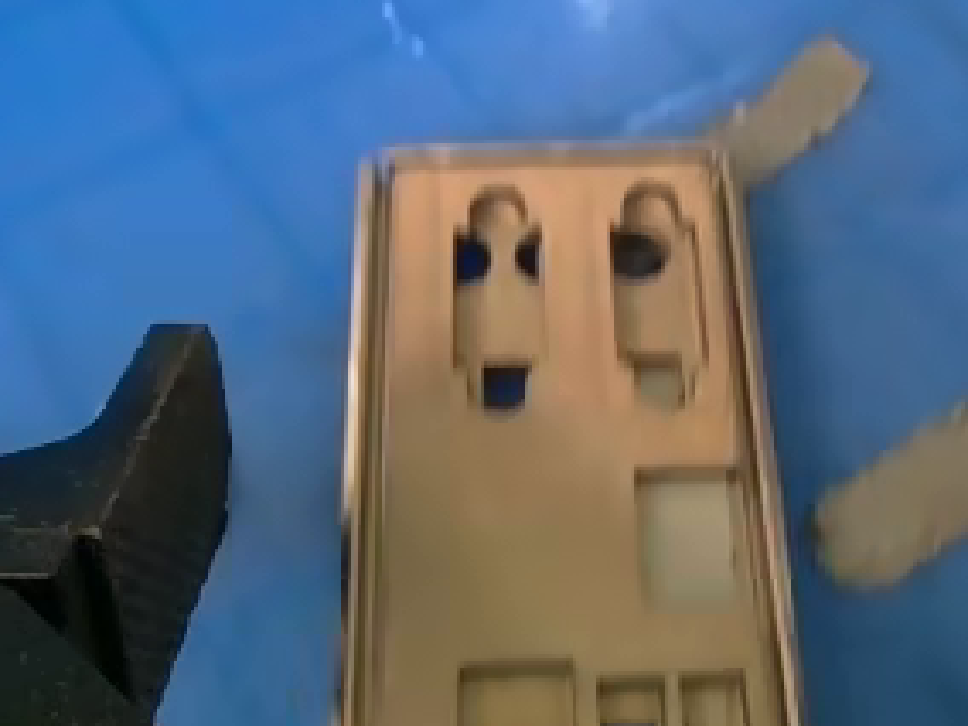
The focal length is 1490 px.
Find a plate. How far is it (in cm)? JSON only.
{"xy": [574, 560], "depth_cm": 15.2}
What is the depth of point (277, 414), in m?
0.168
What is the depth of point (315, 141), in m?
0.189
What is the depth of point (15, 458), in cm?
12.6
